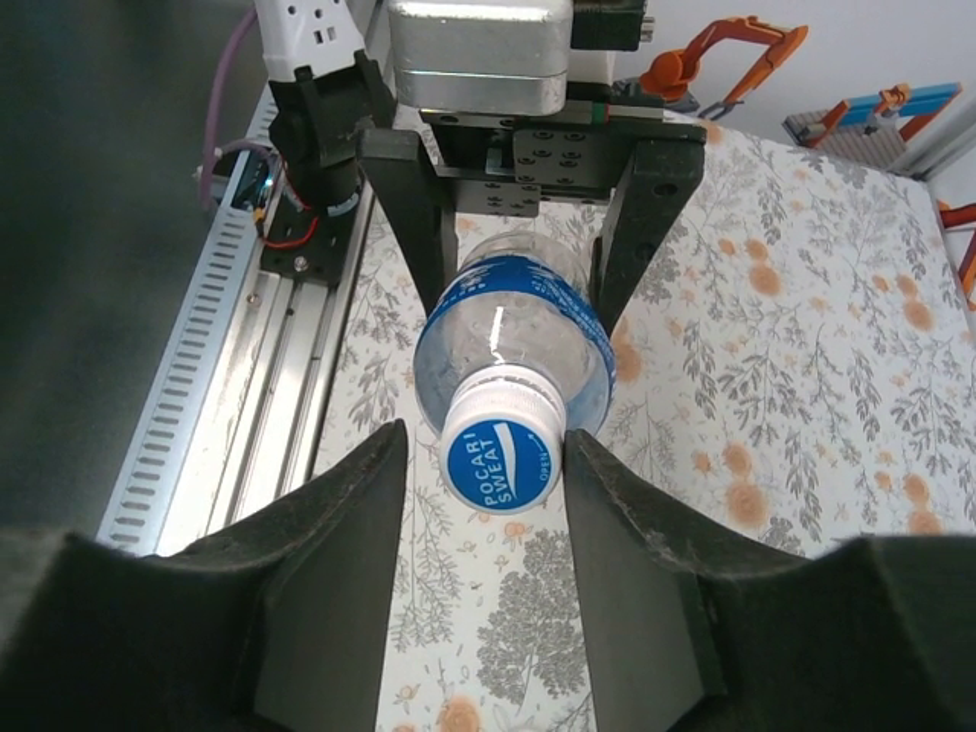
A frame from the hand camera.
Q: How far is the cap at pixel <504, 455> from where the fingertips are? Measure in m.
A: It measures 0.010 metres.
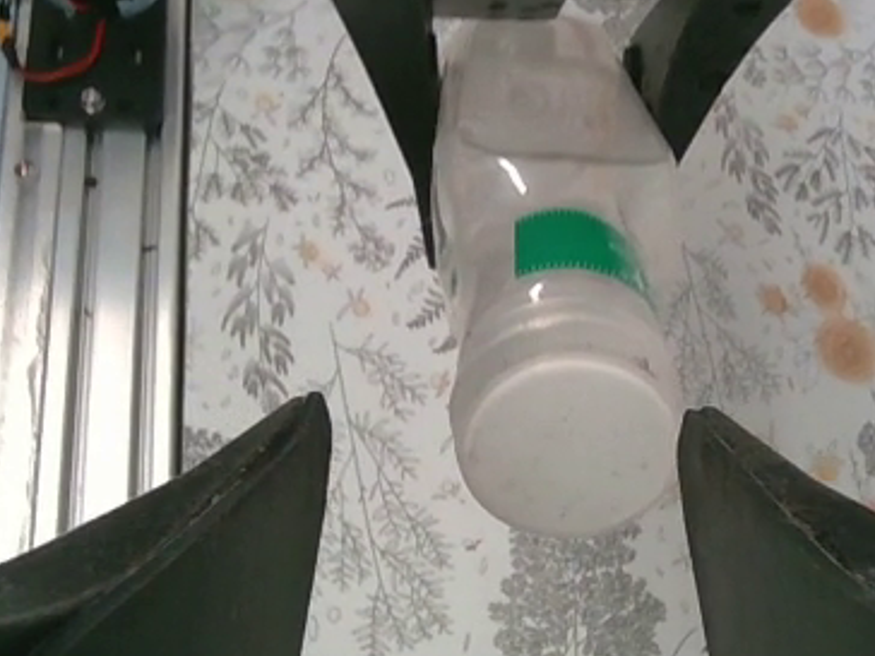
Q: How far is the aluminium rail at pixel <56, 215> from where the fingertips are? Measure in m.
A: It measures 0.417 metres.
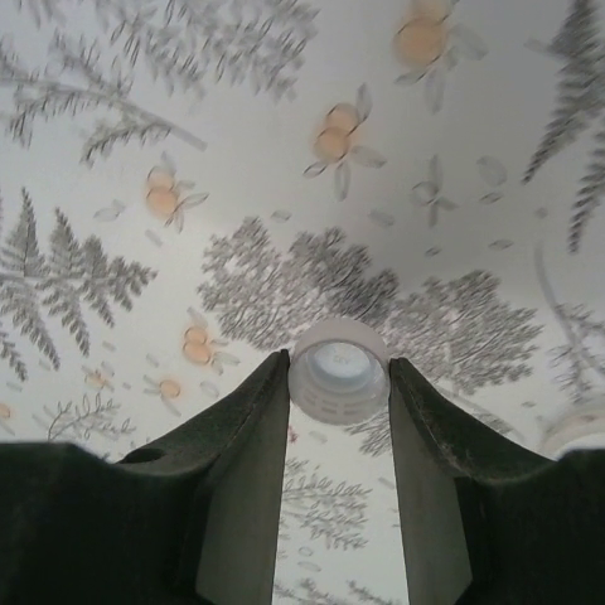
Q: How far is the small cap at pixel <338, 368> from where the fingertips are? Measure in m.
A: It measures 0.006 metres.
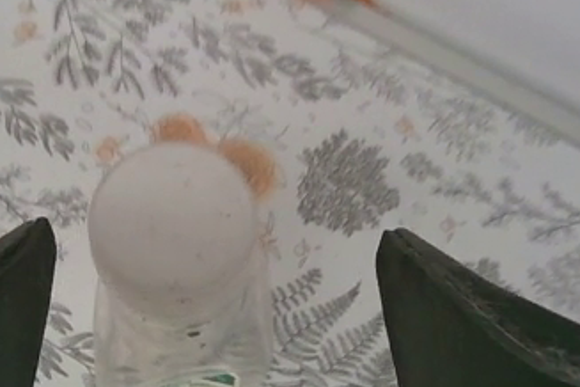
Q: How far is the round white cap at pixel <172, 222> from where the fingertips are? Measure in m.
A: It measures 0.015 metres.
